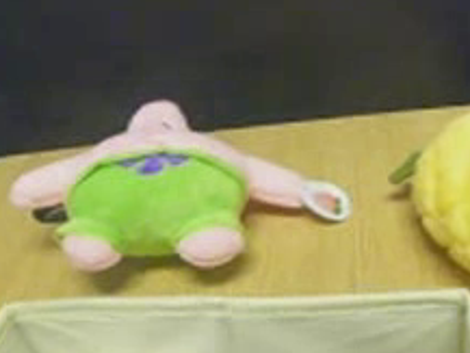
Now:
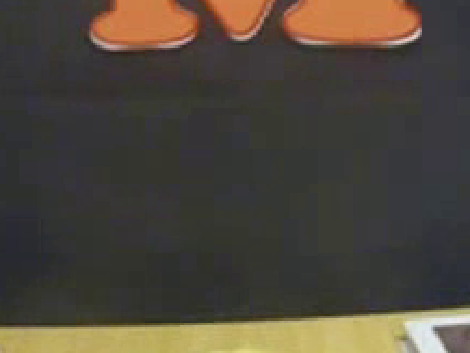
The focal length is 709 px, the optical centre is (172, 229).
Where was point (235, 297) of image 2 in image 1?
[460, 76]
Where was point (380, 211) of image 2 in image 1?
out of view
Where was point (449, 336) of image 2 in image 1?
out of view
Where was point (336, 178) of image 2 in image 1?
out of view
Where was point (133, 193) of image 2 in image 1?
out of view
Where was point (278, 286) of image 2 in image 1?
out of view
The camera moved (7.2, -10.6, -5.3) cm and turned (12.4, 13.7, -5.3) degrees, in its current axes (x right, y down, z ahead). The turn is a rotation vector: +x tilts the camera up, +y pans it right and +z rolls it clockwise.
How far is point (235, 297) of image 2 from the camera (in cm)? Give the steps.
Match in image 1: (460, 76)
Lens distortion: too large to triangulate
Depth ≈ 90.4 cm
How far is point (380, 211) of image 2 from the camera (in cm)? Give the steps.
Match in image 1: out of view, so can't triangulate
Depth ≈ 83.4 cm
